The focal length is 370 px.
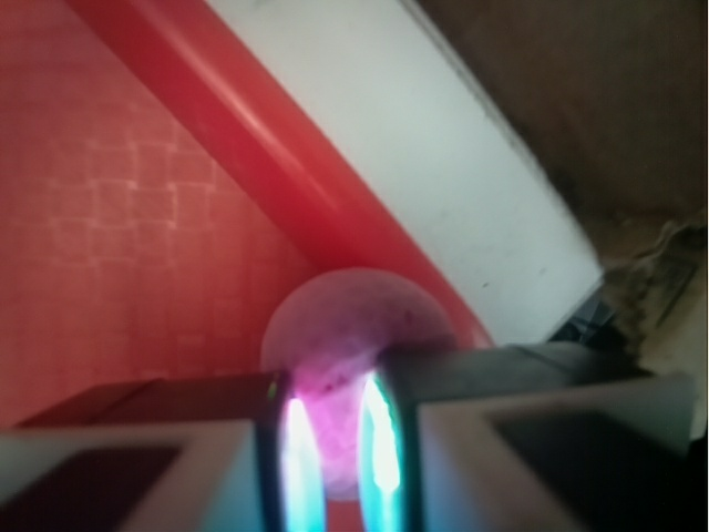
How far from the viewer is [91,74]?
71 mm

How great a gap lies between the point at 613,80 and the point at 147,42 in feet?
0.321

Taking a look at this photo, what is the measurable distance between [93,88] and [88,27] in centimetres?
1.3

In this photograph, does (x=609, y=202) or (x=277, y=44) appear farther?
(x=609, y=202)

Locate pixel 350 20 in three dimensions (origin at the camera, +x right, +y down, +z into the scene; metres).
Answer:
(0.003, -0.059, 0.083)

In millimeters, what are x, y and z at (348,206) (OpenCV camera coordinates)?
(2, -12, 70)

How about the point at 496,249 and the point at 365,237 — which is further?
the point at 496,249

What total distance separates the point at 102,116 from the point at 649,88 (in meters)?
0.116

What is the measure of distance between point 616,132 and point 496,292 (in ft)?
0.162

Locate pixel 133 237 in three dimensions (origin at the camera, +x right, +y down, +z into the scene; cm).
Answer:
(-4.4, -0.7, 7.7)

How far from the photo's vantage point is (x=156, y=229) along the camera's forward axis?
7.8cm

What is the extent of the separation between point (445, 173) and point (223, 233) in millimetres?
57

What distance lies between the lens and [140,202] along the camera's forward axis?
7.7 cm

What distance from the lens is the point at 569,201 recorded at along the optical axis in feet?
0.343

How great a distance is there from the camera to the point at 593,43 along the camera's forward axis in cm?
7.3

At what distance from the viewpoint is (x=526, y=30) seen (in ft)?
0.270

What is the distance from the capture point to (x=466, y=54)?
3.65 inches

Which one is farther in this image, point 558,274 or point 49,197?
point 558,274

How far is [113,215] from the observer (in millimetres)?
76

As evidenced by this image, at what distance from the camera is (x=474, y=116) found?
9.3cm

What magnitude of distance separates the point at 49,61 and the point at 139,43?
2.3 cm
